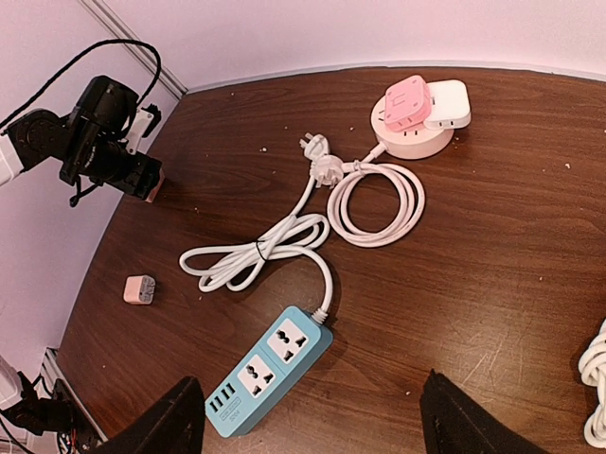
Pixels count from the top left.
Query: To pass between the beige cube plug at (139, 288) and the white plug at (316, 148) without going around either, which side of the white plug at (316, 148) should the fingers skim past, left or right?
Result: left
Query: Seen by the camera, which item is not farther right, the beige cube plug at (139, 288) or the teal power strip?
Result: the beige cube plug
